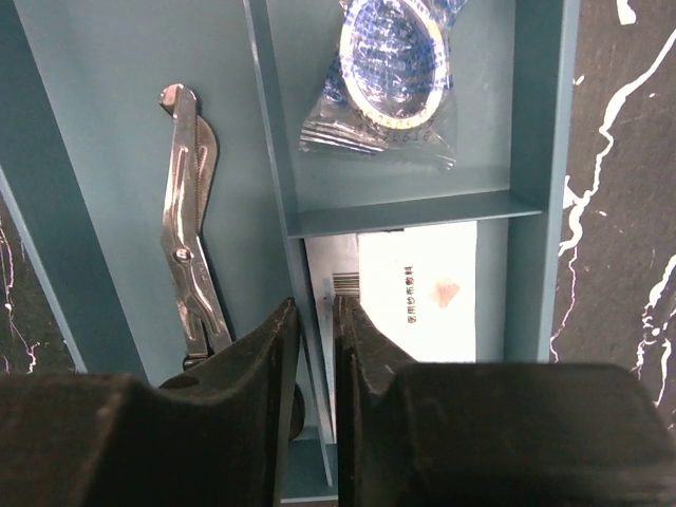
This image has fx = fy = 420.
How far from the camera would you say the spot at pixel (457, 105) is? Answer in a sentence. Relative to the camera, the spot at pixel (457, 105) sits at a depth of 5.0in.
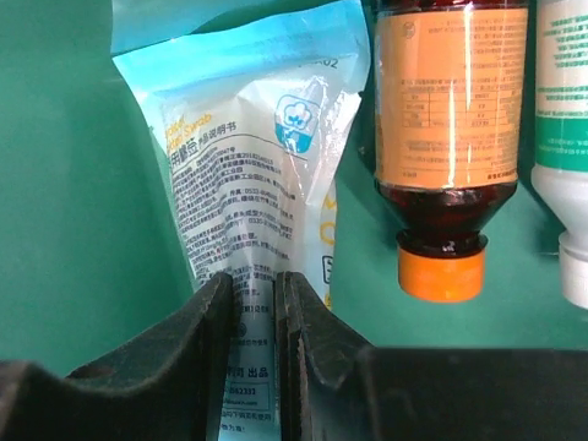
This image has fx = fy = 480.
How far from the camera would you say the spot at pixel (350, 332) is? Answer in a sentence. Relative to the camera, the spot at pixel (350, 332) sits at a depth of 3.7in.
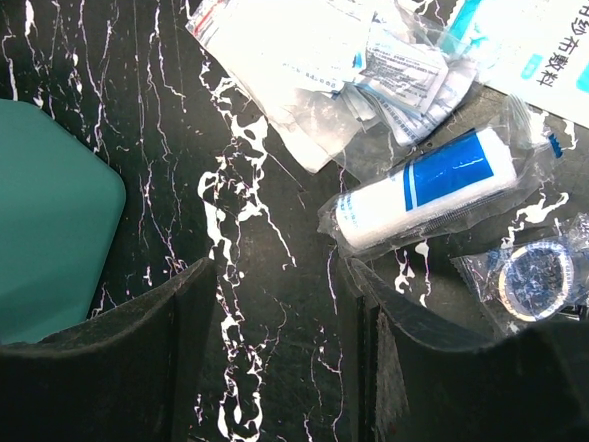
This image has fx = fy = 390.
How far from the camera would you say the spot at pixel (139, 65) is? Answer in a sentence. Relative to the camera, the spot at pixel (139, 65) sits at a depth of 11.2in.
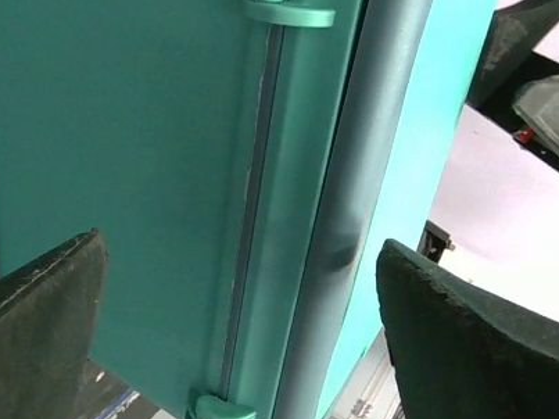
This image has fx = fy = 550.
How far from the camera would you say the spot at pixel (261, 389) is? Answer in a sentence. Relative to the camera, the spot at pixel (261, 389) sits at a depth of 6.8in.
